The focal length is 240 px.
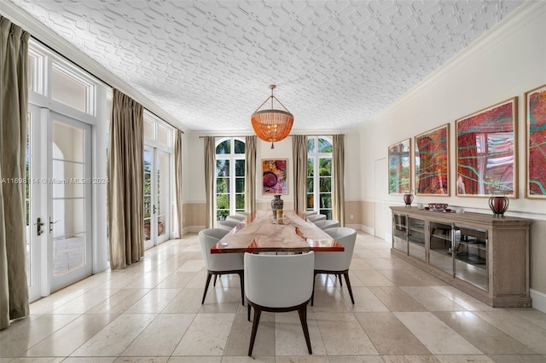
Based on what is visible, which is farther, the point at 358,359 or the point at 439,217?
the point at 439,217

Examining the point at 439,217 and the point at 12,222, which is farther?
the point at 439,217

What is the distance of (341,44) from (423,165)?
263 centimetres

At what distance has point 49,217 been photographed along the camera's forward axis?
115 inches

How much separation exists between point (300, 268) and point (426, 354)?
121 cm

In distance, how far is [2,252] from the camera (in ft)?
6.95

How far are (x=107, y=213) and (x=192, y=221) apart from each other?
3.55 m

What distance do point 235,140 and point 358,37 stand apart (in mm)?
5181

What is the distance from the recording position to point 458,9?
2.42 metres

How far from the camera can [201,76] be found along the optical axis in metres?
3.77

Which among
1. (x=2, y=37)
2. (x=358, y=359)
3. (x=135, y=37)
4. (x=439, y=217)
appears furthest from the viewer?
(x=439, y=217)

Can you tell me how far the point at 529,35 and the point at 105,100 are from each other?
18.2ft

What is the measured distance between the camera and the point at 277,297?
1.88 meters

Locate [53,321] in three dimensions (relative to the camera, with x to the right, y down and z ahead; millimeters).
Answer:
(-2172, 1387, 2361)

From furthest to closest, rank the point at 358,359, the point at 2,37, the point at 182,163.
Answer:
the point at 182,163
the point at 2,37
the point at 358,359

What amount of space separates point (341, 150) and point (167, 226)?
17.7 feet

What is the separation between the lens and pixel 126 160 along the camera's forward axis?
13.3ft

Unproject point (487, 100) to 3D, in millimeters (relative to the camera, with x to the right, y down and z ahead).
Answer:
(2689, -1021, 2994)

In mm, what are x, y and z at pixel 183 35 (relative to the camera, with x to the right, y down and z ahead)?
(-1029, -1689, 2758)

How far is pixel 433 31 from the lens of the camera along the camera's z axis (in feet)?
9.09

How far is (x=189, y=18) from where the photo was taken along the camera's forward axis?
249cm

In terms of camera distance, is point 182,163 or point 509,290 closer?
point 509,290

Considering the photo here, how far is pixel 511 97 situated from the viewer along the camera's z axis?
2680mm
